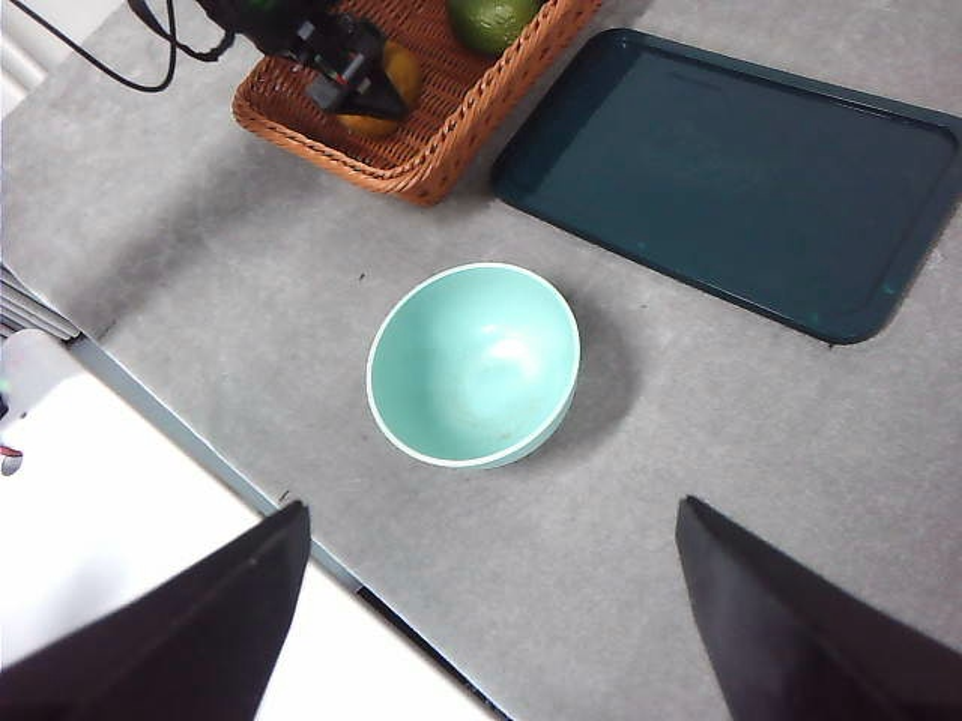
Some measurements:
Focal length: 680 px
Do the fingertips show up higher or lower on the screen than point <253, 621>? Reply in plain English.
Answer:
In the image, the fingertips appear higher than point <253, 621>.
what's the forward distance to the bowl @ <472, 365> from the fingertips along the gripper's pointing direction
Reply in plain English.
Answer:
Estimated 28.4 cm.
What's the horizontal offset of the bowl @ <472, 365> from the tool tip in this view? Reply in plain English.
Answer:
My estimate is 1.3 cm left.
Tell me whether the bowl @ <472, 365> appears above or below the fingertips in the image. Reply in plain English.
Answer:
In the image, the bowl @ <472, 365> is above the fingertips.
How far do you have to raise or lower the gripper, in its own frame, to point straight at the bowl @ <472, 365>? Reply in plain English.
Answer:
Move the gripper 8.3 cm down.
